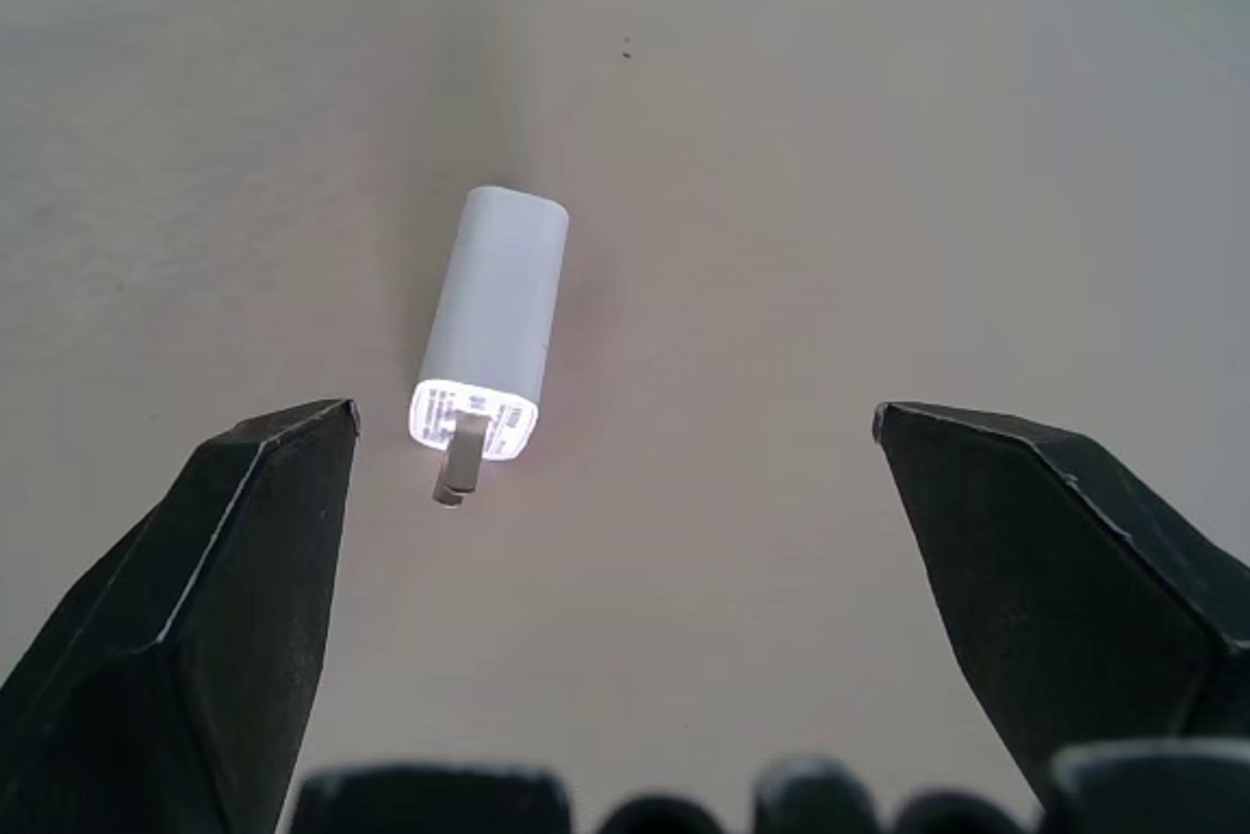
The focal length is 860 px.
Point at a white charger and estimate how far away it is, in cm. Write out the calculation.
Position in the image: (478, 394)
Endpoints: (431, 333), (545, 364)
Size in pixels = √((545 − 431)² + (364 − 333)²) = 118 px
Real size ≈ 2.4 cm
Depth = focal length × real size / size in pixels = 860 × 2.4 / 118 = 17.5 cm
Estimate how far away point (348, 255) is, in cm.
21.4
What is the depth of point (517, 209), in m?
0.186
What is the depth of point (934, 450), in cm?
9.0
